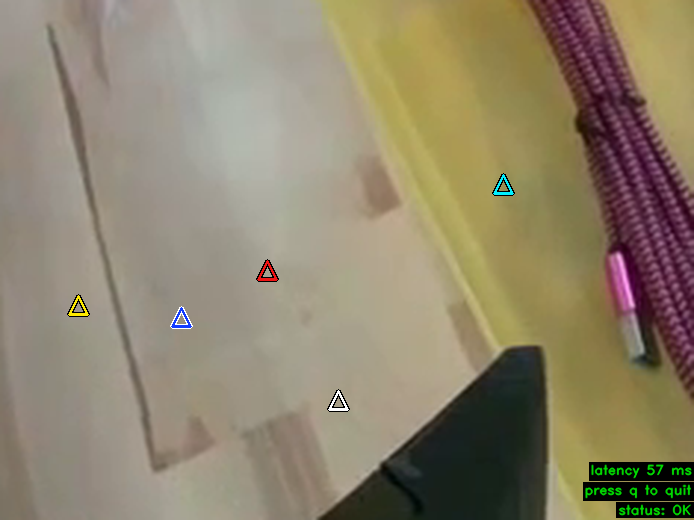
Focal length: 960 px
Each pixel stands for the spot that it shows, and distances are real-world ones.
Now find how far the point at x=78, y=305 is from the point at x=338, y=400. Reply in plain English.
approx 87 millimetres
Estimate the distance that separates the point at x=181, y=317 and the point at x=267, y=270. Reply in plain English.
It comes to 27 millimetres.
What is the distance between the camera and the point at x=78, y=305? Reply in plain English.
It's roughly 298 millimetres from the lens.
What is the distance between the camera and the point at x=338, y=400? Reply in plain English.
Depth: 259 millimetres.
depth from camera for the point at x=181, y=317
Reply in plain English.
Its depth is about 285 millimetres.
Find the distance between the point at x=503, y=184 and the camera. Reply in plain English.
269 millimetres from the camera.
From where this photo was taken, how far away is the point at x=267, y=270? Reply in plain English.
283 millimetres or so.
